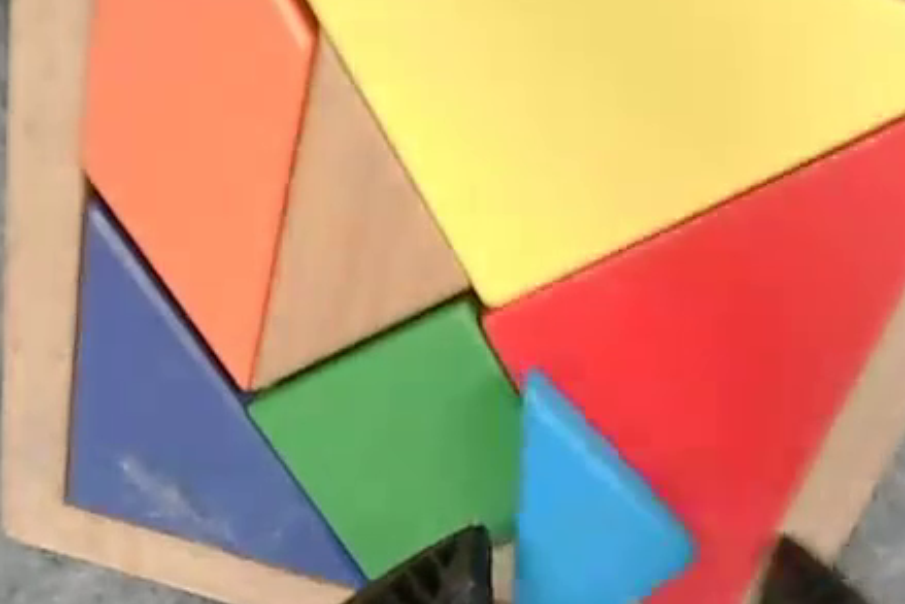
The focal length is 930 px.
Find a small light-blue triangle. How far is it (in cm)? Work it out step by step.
Position in the image: (584, 518)
Opposite edges: (518, 524), (687, 532)
Apparent size = √((687 − 518)² + (532 − 524)²) = 169 px
Physical size ≈ 2.5 cm
Distance from the camera = focal length × physical size ÷ apparent size = 930 × 2.5 ÷ 169 = 13.8 cm
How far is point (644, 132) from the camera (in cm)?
11.9
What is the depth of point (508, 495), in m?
0.14
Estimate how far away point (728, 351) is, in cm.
13.1
